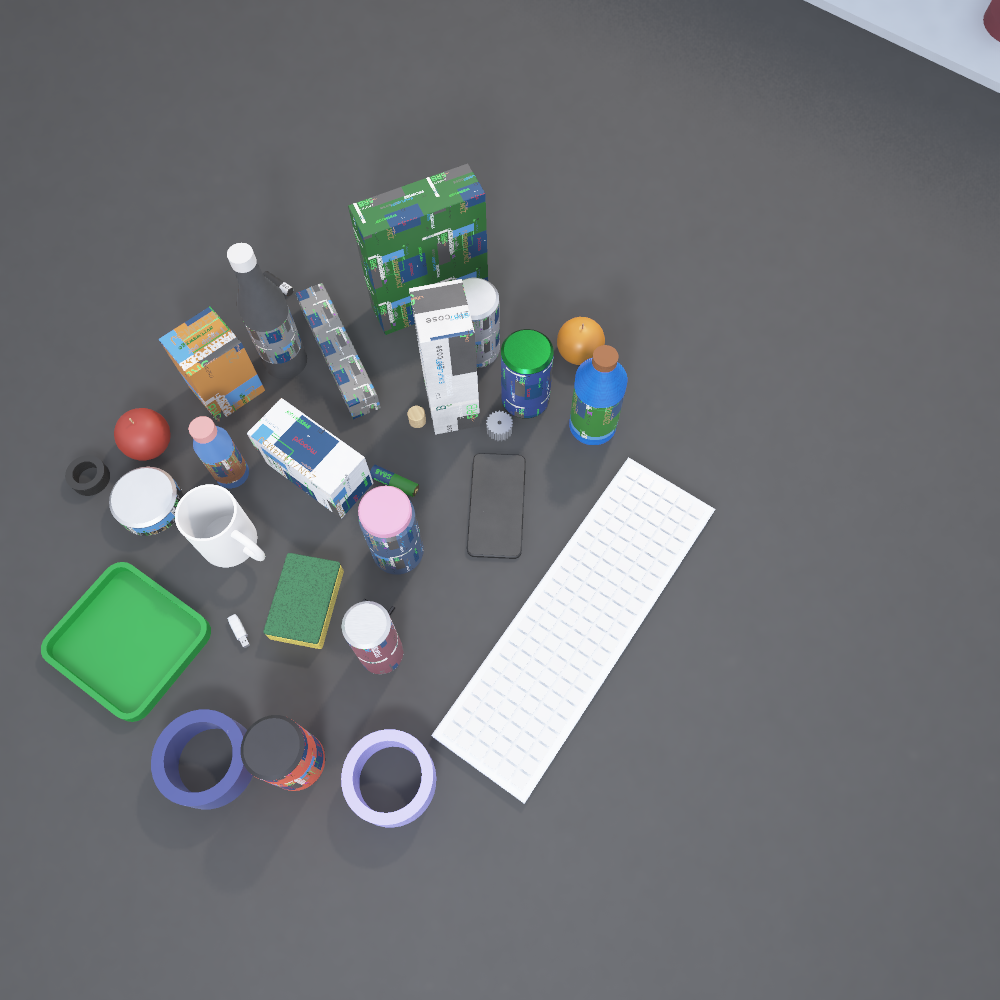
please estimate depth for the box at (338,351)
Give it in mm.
1197
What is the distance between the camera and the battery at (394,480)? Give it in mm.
1142
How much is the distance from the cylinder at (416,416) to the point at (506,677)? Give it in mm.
366
